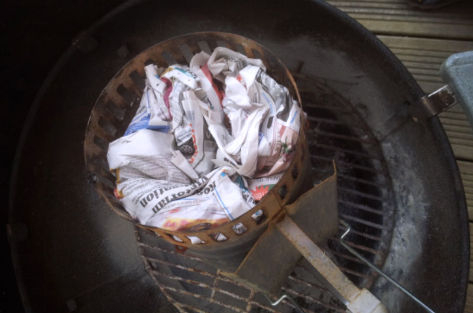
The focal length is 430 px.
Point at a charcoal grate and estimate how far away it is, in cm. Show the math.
Position in the image: (353, 208)
Endpoints: (181, 311), (380, 150)
Apparent size = √((380 - 181)² + (311 - 150)²) = 256 px
Real size ≈ 40.0 cm
Distance = focal length × real size / apparent size = 430 × 40.0 / 256 = 67.2 cm
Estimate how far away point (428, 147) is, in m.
0.588
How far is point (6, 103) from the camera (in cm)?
65.1
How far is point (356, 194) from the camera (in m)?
0.649
